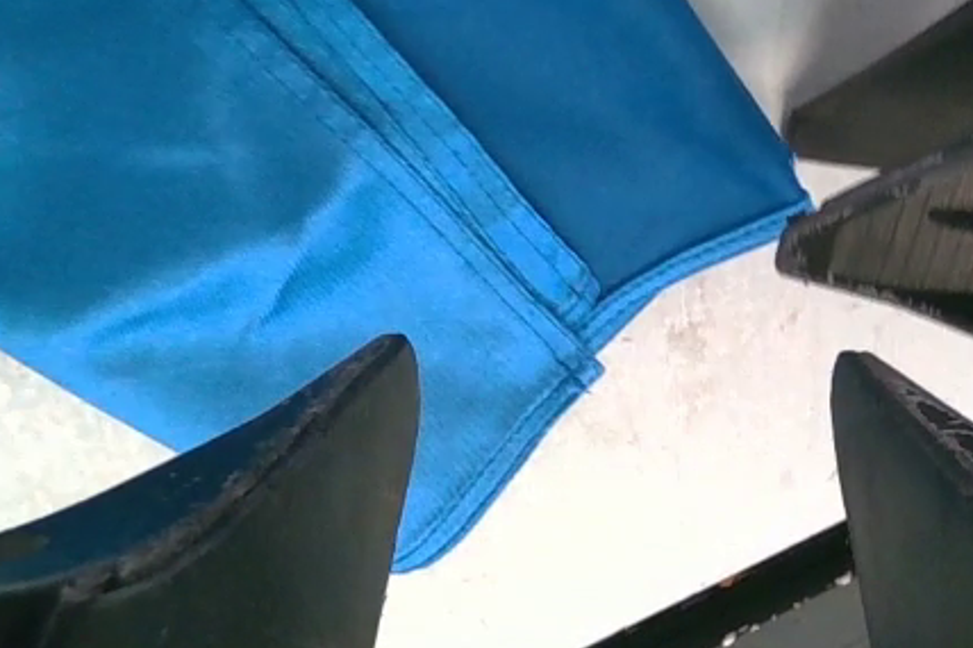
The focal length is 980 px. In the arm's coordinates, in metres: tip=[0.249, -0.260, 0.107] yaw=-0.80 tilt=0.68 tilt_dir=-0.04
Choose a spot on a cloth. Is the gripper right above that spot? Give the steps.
Cloth: pixel (32, 76)
Going straight down, the gripper lands at: (424, 195)
Gap right in the image ≈ -0.068 m
Gap up in the image ≈ 0.036 m
Image right, in the arm's axes = (cos(yaw), sin(yaw)) = (cos(-0.80), sin(-0.80)) = (0.697, -0.717)
Image up, in the arm's axes = (-sin(yaw), cos(yaw)) = (0.717, 0.697)
Move = gap right × image right + gap up × image up = -0.068 × (0.697, -0.717) + 0.036 × (0.717, 0.697) = (-0.022, 0.074) m
New position = tip + move = (0.249, -0.260) + (-0.022, 0.074) = (0.227, -0.186) m
Length of the move = √((-0.022)² + 0.074²) = 0.077 m
Lined up (within 0.02 m)? 0.077 ≥ 0.02, so no
